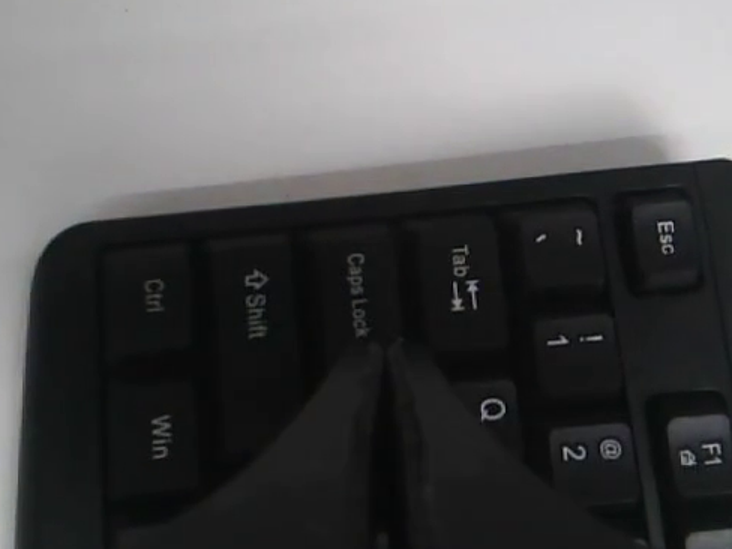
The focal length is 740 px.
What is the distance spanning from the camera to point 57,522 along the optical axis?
0.135 metres

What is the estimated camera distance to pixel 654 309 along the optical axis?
13.5cm

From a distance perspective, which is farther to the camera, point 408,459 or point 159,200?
point 159,200

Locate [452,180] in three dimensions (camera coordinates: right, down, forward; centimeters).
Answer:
(1.8, -2.0, 15.7)

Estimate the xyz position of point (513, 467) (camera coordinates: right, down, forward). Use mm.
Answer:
(16, 20, 80)

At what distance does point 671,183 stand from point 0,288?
134 millimetres

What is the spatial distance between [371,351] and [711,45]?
0.108 metres

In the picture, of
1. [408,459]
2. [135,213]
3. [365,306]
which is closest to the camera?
[408,459]

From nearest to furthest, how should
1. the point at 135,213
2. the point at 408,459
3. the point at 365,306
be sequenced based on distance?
1. the point at 408,459
2. the point at 365,306
3. the point at 135,213

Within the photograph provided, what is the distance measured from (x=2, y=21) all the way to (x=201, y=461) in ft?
0.346

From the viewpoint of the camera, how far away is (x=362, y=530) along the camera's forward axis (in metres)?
0.066

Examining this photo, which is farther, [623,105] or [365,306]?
[623,105]

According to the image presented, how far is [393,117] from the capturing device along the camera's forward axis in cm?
15.8

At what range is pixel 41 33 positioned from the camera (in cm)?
16.1

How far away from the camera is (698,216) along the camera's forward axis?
137 millimetres

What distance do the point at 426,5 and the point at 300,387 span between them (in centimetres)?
8.8

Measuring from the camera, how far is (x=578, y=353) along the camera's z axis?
0.436ft

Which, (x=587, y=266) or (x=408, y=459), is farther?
(x=587, y=266)

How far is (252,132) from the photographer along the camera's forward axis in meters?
0.158

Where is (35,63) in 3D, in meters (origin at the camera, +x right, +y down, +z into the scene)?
(-0.072, -0.046, 0.160)

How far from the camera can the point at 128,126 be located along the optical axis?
0.517ft

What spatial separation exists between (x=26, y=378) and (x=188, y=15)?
0.082 metres

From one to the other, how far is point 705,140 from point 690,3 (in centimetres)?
3.1
